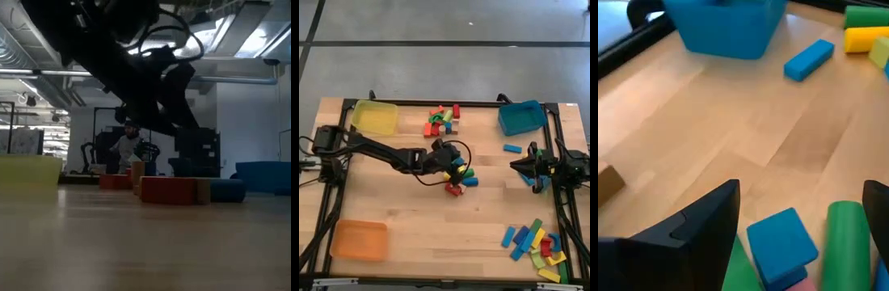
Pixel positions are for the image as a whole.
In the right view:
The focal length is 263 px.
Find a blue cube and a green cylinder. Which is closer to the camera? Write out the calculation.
Blue cube: at (781, 242), depth ≈ 13.8 cm
Green cylinder: at (846, 242), depth ≈ 16.8 cm
Compare the depths: 13.8 < 16.8
Answer: blue cube
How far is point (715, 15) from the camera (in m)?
0.293
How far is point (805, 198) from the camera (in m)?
0.218
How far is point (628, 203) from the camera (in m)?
0.216
